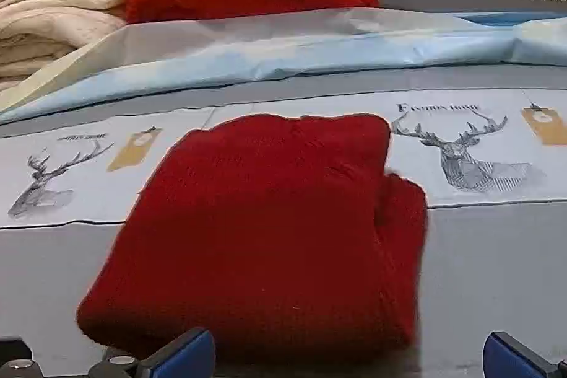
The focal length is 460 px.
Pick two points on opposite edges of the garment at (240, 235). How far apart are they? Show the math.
Actual span ≈ 27.5 cm
Endpoints: (120, 230), (423, 243)
Span in pixels = sqrt((423 - 120)^2 + (243 - 230)^2) = 303 px
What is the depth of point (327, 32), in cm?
96.8
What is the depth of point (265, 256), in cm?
33.4
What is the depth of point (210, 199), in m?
0.38
